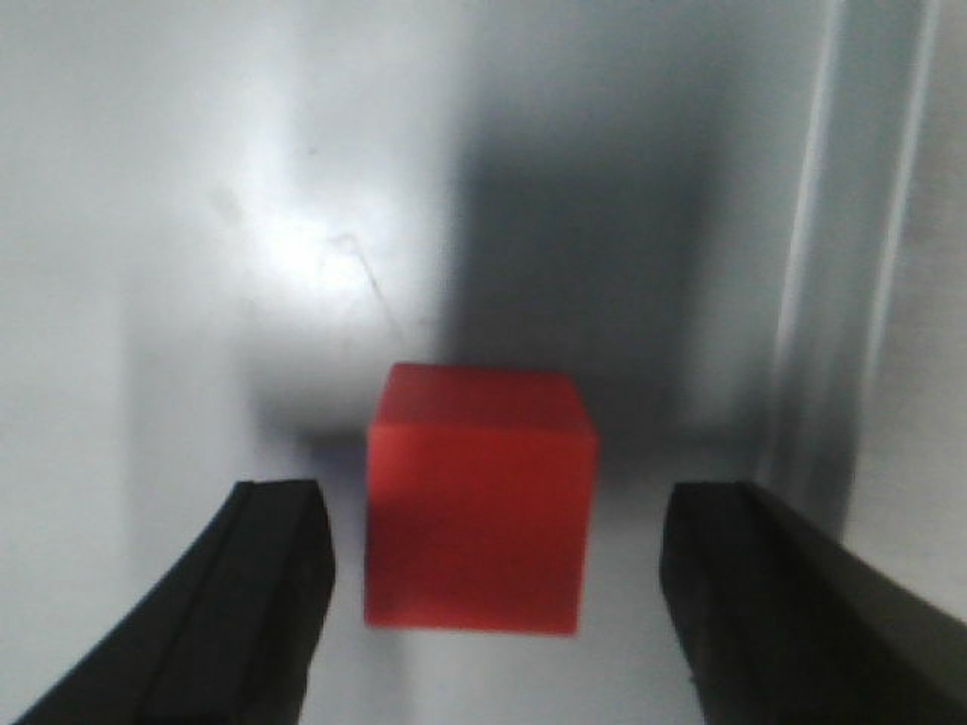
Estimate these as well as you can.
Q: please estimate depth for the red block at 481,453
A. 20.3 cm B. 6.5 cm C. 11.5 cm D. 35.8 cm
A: C
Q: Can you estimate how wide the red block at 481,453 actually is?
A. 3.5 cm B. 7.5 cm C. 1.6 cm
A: A
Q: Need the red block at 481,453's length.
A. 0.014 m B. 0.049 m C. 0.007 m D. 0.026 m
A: B
